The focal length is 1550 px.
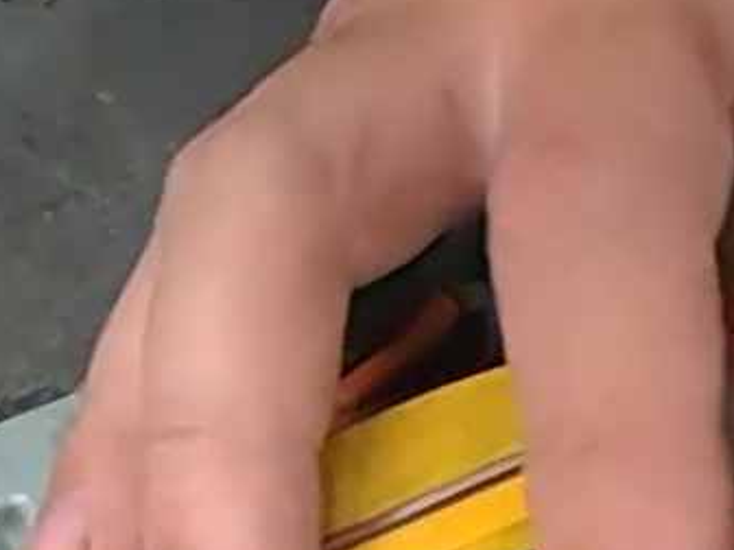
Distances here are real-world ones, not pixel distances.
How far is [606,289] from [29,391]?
125mm

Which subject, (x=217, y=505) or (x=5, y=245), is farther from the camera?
(x=5, y=245)

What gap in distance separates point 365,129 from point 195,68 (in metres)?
0.124

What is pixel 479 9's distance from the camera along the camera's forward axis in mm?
191

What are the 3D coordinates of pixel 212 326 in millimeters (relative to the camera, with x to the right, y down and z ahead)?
(-16, 5, 163)

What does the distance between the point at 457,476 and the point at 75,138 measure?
13.5cm

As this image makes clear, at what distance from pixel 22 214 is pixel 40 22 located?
50 millimetres

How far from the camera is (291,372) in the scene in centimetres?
16.3

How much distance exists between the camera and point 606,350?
0.504 ft

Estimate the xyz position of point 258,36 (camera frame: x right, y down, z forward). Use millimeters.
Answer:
(-21, -46, 297)

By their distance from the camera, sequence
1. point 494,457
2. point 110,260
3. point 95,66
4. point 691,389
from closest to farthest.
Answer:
point 691,389 → point 494,457 → point 110,260 → point 95,66

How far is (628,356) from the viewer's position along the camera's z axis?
0.153 meters

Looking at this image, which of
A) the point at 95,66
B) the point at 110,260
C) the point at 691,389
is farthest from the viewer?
the point at 95,66

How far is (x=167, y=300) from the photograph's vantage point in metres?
0.167

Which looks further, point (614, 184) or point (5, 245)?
point (5, 245)

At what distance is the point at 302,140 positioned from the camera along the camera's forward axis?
171 millimetres

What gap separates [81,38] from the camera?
0.982 feet

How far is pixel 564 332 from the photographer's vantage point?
0.510 feet

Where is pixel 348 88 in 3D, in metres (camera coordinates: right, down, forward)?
(-0.002, -0.021, 0.176)

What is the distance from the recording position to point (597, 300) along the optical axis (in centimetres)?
15.5

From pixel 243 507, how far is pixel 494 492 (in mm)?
30

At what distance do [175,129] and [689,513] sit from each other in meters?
0.158

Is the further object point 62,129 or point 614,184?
point 62,129
